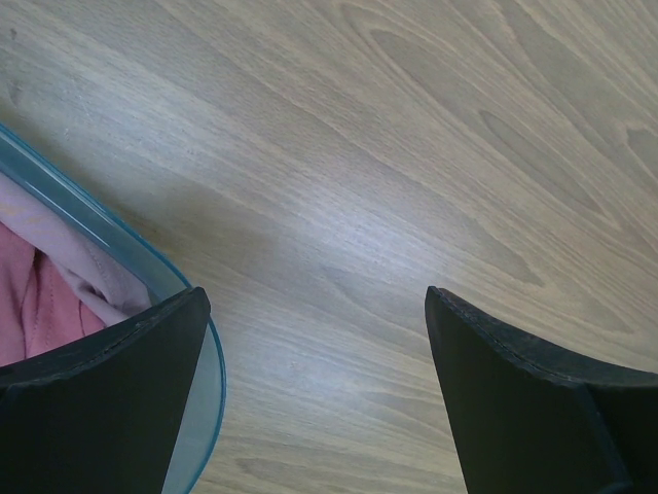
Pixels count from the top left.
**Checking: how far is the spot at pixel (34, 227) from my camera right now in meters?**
0.146 metres

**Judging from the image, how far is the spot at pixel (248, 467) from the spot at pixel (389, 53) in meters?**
0.280 metres

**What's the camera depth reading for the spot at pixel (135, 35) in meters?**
0.202 metres

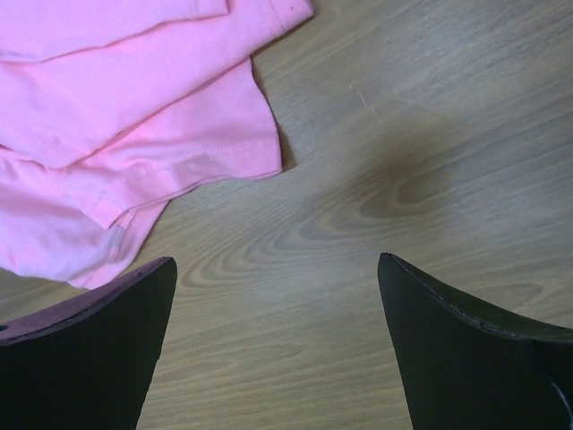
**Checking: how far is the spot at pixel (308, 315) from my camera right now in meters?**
0.244 metres

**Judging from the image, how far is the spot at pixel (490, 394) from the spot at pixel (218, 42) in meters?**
0.212 metres

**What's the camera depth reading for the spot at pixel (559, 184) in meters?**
0.176 metres

